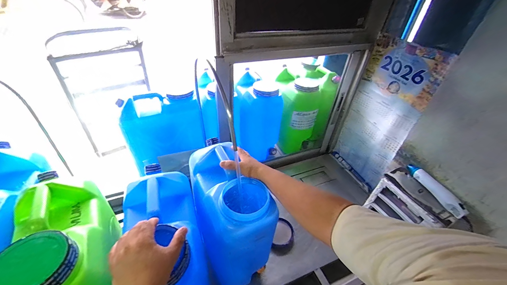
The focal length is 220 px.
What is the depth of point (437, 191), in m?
0.75
